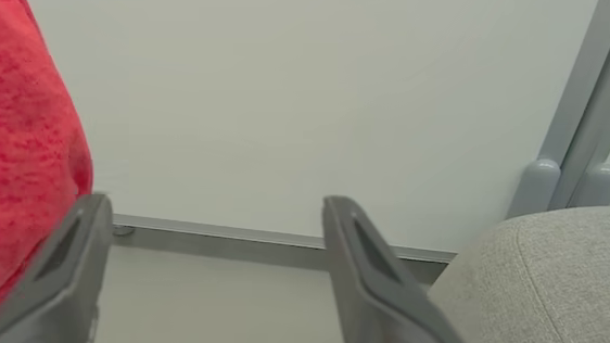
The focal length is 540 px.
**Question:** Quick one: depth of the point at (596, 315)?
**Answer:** 33 cm

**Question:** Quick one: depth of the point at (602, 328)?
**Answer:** 32 cm

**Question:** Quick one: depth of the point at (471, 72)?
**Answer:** 63 cm

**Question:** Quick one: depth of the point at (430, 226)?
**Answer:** 74 cm

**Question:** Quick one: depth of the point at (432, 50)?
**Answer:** 61 cm

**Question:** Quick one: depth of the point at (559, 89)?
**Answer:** 64 cm

